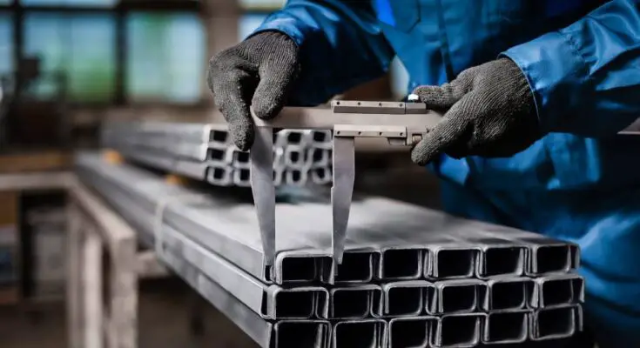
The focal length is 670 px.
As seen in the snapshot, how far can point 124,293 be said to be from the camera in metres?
1.38

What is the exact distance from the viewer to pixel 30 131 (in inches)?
181

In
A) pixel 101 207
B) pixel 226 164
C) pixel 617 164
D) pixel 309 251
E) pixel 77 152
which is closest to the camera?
pixel 309 251

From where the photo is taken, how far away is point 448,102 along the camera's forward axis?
31.5 inches

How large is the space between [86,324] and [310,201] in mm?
1354

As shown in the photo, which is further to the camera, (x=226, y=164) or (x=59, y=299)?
(x=59, y=299)

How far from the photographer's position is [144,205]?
146cm

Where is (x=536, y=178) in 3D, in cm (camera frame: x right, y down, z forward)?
(35, 1, 108)

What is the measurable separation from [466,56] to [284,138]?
1.22 ft

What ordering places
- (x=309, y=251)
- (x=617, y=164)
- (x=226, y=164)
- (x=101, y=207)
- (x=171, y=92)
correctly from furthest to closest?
(x=171, y=92) → (x=101, y=207) → (x=226, y=164) → (x=617, y=164) → (x=309, y=251)

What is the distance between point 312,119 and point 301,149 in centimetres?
49

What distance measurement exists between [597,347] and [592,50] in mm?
472

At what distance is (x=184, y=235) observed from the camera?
114 centimetres

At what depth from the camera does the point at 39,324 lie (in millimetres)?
3508

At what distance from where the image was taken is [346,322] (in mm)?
778

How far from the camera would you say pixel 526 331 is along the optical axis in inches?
32.7

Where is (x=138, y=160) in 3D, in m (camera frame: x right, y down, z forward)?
(-0.56, -0.04, 2.08)

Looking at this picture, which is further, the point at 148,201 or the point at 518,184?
the point at 148,201

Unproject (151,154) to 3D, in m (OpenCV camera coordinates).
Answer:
(-0.44, -0.05, 1.77)

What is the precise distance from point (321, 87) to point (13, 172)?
106 inches

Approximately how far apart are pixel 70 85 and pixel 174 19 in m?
0.92

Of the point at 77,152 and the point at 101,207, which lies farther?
the point at 77,152

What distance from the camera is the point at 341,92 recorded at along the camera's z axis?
1.29m
